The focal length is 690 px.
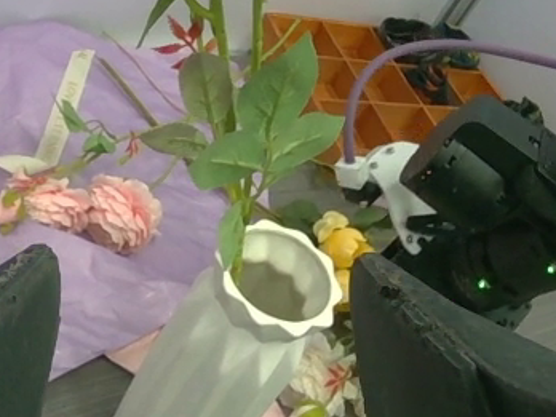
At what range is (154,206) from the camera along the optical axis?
617 mm

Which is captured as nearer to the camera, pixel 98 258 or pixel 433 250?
pixel 433 250

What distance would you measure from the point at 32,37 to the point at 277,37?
1.059ft

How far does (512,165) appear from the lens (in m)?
0.393

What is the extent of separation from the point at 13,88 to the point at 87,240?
21.8 centimetres

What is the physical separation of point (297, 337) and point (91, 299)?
24.7 cm

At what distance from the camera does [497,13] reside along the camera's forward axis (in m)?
1.033

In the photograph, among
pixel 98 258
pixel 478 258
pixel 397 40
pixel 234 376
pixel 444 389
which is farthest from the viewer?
pixel 397 40

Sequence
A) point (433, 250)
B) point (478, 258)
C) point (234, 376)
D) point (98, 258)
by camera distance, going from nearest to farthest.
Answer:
point (234, 376), point (478, 258), point (433, 250), point (98, 258)

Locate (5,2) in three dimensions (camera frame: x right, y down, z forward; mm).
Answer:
(-300, -226, 723)

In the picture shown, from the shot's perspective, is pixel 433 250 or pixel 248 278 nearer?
pixel 248 278

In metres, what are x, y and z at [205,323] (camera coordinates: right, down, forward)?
(-0.039, 0.061, 0.368)

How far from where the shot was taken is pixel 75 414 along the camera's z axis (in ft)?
1.688

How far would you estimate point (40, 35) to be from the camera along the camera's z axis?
0.744 meters

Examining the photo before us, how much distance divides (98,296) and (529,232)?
1.065ft

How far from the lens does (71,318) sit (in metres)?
0.532

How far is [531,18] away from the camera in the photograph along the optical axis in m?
0.988

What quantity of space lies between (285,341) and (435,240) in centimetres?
16.1

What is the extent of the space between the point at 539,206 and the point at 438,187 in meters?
0.054

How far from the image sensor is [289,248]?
1.280ft

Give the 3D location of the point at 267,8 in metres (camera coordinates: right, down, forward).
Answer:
(-0.015, -0.267, 0.915)

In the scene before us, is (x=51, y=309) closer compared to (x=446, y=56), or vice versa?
(x=51, y=309)

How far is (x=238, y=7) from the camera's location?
89.1cm
